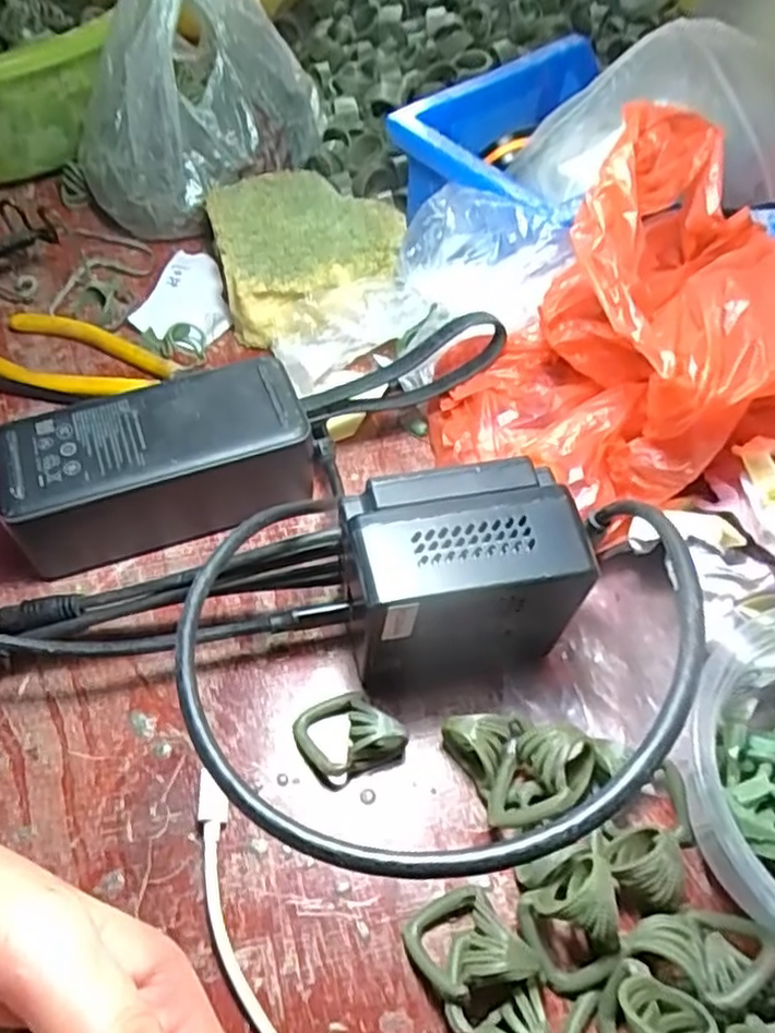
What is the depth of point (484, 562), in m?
0.249
